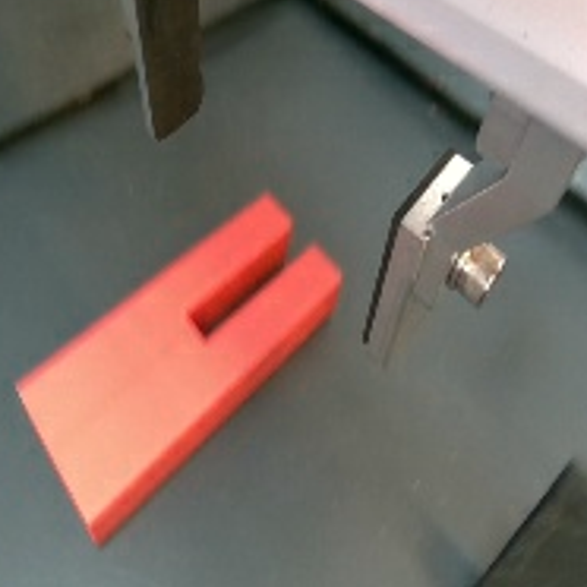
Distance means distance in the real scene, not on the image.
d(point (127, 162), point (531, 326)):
6.7 inches
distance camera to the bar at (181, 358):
5.8 inches
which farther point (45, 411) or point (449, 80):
point (449, 80)
